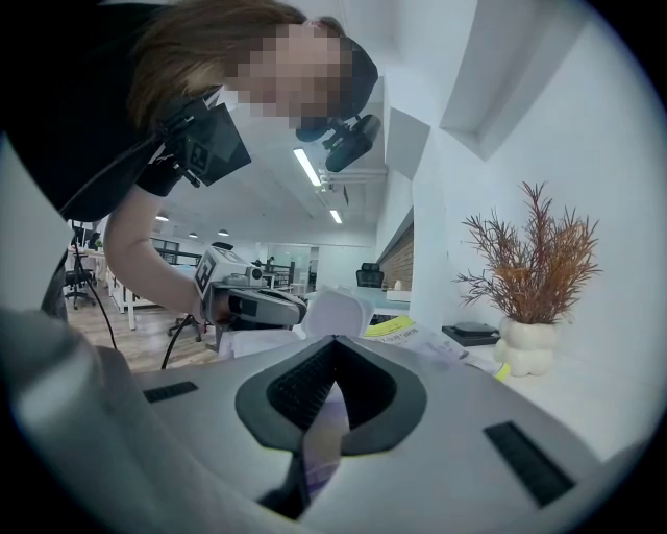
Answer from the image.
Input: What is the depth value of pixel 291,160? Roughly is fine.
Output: About 10 feet.
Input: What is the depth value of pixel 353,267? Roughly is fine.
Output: About 15 feet.
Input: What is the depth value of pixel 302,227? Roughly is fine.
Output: About 16 feet.
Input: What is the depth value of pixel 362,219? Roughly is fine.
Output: About 16 feet.
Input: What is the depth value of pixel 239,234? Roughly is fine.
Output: About 15 feet.
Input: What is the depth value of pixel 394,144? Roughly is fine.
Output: About 2 feet.
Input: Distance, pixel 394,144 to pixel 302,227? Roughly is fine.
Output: About 15 feet.
